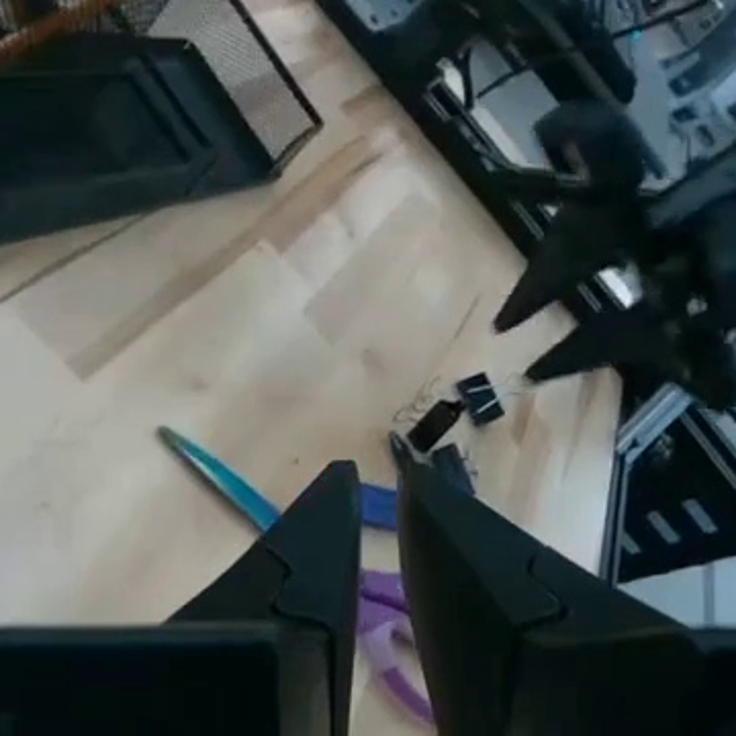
How much reach is still needed along the approach axis to get level with the scissors?
Answer: 15.6 centimetres
